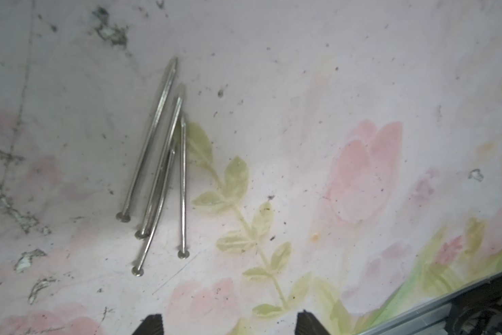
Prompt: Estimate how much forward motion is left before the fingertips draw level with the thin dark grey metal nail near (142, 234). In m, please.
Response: 0.041 m or so.

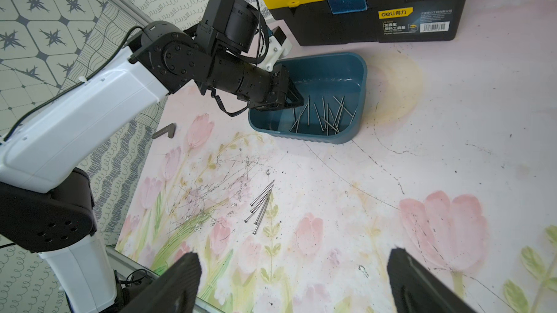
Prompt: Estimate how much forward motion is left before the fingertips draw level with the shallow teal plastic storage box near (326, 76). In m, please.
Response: 0.408 m or so.

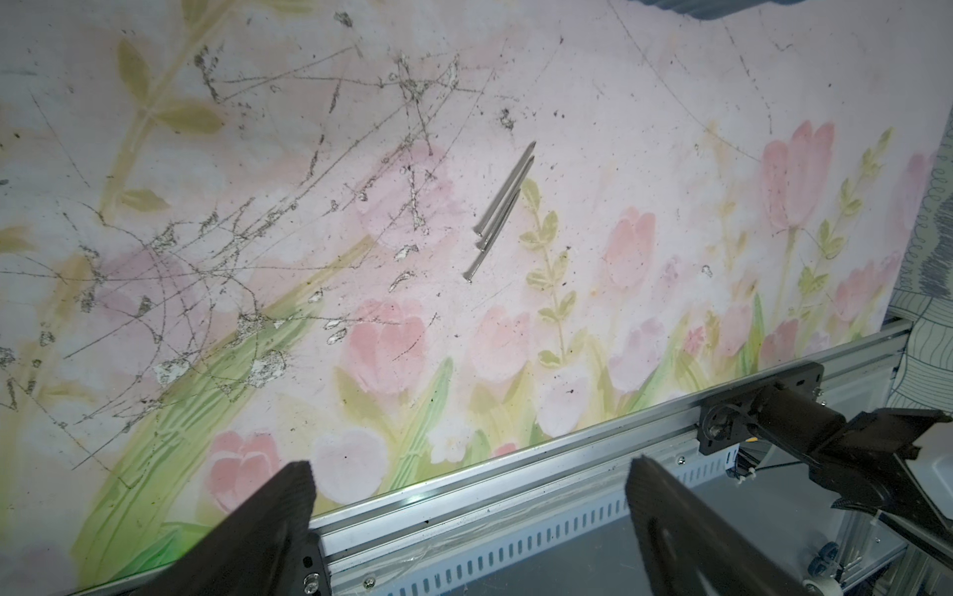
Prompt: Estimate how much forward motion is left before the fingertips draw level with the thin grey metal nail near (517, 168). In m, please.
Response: 0.192 m or so.

